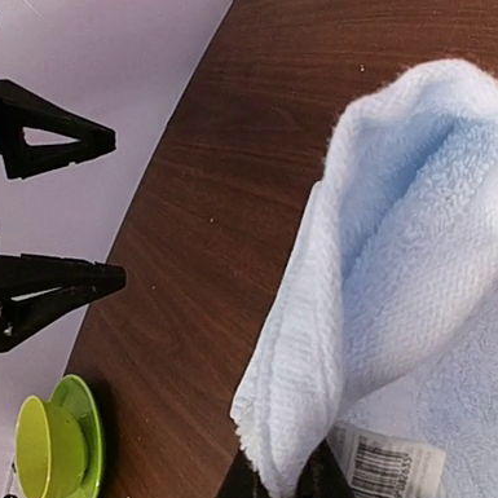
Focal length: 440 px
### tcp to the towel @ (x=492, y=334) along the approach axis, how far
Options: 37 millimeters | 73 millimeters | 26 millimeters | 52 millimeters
73 millimeters

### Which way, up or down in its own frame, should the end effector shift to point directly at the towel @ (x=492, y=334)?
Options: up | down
down

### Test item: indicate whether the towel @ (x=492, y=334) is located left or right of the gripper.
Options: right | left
right

